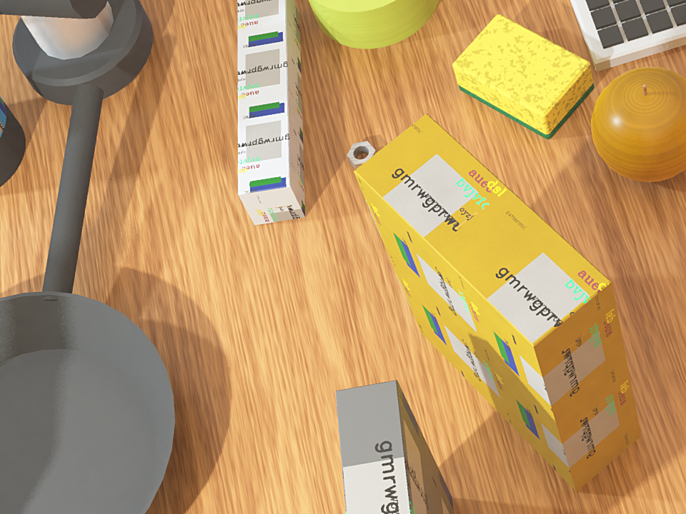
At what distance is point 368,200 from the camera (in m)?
1.02

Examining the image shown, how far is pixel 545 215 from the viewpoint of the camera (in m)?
1.21

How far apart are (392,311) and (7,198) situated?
342 mm

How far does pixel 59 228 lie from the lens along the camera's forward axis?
48.65 inches

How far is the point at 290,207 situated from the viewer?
1242mm

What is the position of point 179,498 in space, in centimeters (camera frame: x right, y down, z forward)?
(-11.5, 16.9, 116.3)

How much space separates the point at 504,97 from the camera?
1232 millimetres

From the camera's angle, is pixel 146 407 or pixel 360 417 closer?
pixel 360 417

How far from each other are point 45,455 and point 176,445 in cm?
9.8

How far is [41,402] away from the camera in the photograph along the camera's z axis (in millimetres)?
1223

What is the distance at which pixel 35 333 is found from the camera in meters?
1.24

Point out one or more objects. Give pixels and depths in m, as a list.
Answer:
- sponge [524,76]: 1.232 m

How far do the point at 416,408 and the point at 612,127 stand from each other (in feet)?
0.78

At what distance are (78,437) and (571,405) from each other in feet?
1.27

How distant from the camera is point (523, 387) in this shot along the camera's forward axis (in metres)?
1.01

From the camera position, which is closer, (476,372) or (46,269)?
(476,372)

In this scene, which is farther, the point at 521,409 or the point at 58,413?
the point at 58,413

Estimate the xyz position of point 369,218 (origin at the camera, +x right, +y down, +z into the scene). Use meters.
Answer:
(0.019, -0.029, 1.242)
